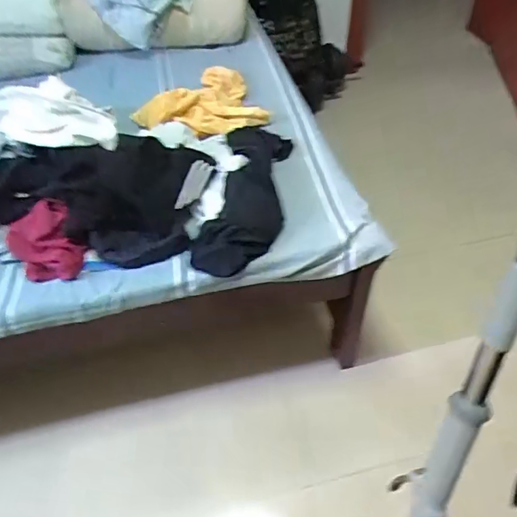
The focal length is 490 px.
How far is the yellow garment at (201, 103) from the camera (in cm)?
129.4
